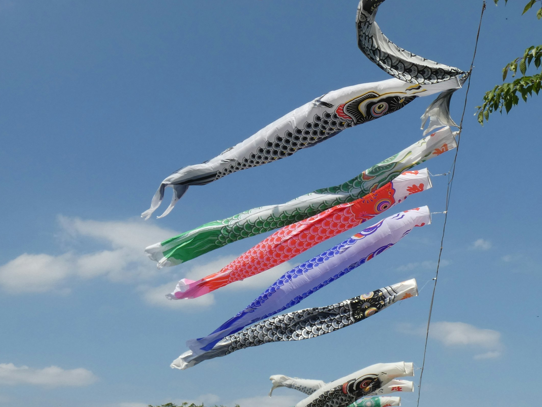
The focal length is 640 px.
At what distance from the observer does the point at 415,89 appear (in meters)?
7.83

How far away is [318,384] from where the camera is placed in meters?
13.4

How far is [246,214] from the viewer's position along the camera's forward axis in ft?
32.8

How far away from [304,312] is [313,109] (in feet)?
12.2

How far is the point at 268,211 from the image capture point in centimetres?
970

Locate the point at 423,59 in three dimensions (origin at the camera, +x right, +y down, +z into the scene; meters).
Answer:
(1.83, -1.71, 7.55)

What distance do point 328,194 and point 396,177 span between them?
106 centimetres

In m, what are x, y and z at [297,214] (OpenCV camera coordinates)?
(0.41, 0.17, 9.46)

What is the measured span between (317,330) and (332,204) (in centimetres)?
248

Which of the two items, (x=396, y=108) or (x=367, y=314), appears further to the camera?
(x=367, y=314)

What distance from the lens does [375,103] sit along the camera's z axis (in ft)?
27.1

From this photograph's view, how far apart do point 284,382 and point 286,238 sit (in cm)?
535

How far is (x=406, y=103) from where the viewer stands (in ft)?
27.0

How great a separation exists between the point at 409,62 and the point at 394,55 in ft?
0.76

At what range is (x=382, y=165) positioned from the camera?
29.5 feet

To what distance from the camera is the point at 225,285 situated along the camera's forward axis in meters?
10.4

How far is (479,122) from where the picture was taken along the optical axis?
6071 millimetres

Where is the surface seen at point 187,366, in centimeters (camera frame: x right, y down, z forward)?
(-142, 280, 1095)

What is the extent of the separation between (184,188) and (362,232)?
9.38 ft
